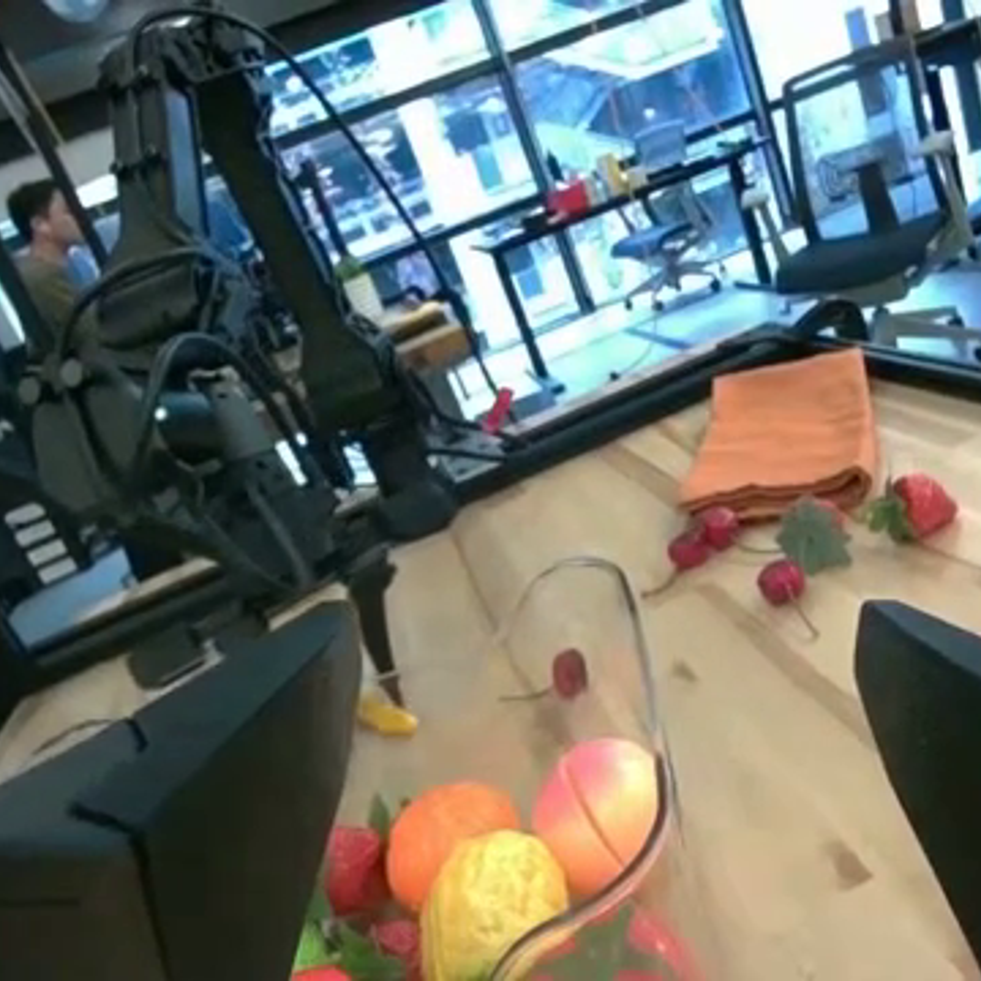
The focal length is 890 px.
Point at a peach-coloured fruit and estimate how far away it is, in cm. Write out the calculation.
Location: (592, 818)
Edge pixels: (556, 856), (646, 753)
Apparent size = √((646 - 556)² + (856 - 753)²) = 137 px
True size ≈ 4.7 cm
Depth = focal length · true size / apparent size = 890 · 4.7 / 137 = 30.5 cm
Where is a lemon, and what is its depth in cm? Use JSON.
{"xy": [494, 897], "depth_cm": 27.0}
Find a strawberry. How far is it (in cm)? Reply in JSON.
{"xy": [355, 884], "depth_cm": 32.0}
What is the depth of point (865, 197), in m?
2.863
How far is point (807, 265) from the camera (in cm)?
272.6
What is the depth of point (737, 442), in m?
0.641
